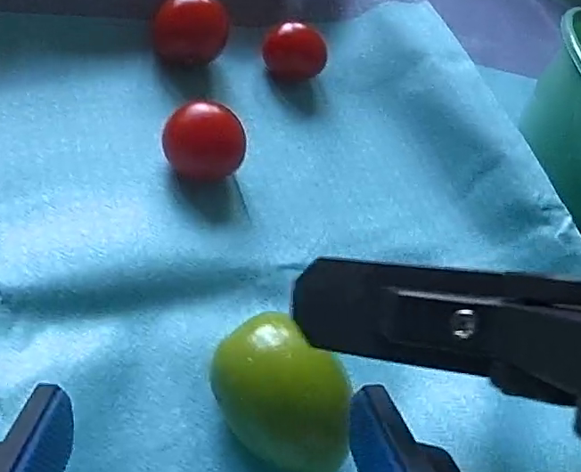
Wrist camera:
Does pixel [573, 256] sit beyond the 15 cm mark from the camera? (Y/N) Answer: Y
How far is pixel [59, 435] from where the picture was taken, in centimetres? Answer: Somewhere near 10.2 cm.
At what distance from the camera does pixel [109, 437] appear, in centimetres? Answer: 12.9 cm, roughly.
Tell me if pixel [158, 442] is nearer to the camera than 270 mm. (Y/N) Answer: Y
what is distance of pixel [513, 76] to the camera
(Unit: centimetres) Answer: Depth: 32.9 cm.
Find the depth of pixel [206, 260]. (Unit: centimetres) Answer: Its depth is about 17.2 cm.
